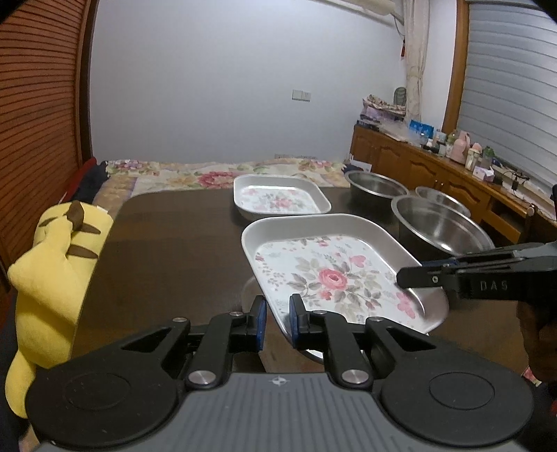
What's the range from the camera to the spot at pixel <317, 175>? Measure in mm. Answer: 1392 mm
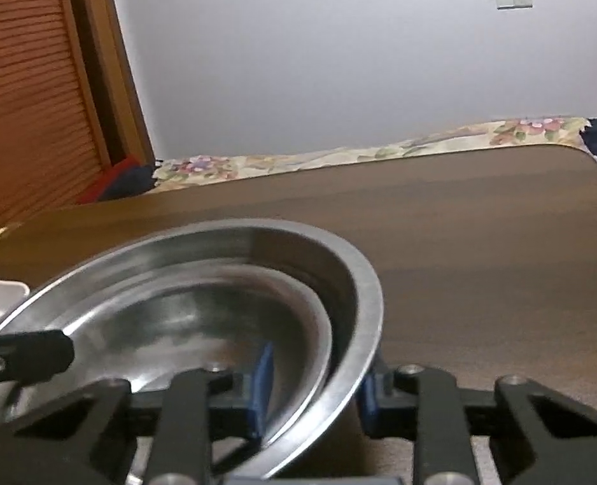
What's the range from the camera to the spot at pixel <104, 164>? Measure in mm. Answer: 1409 mm
